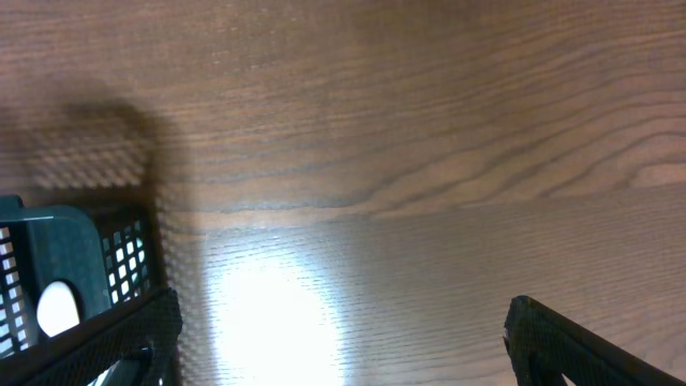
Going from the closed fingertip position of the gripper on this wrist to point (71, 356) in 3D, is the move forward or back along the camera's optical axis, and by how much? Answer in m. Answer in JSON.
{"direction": "back", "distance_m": 0.032}

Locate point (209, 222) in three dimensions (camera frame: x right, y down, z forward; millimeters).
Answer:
(-111, 26, 295)

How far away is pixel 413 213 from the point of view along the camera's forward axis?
11.67 inches

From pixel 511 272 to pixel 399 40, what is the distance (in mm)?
221

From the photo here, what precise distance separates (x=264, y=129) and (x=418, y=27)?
14.6 centimetres

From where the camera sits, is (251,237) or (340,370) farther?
(340,370)

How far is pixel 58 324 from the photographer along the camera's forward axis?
296 mm

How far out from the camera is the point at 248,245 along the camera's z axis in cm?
29.9

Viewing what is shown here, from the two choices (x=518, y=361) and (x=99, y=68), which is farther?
(x=99, y=68)

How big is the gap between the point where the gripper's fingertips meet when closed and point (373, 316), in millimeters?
234

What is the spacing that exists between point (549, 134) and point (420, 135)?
10.7 centimetres

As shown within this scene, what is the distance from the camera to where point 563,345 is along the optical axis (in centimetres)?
7.2

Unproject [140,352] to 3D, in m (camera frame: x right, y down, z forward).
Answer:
(-0.046, 0.037, 0.080)

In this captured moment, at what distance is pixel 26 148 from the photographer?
28.2cm

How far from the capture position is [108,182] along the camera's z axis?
0.946ft

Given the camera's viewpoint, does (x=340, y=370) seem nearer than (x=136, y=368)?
No

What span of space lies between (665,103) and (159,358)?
385mm

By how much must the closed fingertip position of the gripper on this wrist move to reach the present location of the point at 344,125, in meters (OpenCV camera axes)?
(0.004, -0.088, 0.188)

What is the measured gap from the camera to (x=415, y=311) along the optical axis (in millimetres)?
312

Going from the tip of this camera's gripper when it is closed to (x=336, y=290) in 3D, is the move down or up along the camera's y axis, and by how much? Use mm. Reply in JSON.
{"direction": "down", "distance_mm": 52}

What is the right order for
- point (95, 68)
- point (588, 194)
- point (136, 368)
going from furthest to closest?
point (588, 194), point (95, 68), point (136, 368)

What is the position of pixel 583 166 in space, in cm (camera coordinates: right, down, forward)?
(20.6, -2.1, 29.1)

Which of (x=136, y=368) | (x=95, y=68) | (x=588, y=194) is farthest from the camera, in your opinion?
(x=588, y=194)

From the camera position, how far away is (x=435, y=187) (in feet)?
0.960

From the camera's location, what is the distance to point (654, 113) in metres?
0.284

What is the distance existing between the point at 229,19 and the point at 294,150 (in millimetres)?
112

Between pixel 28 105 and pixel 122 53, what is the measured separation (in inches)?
3.51
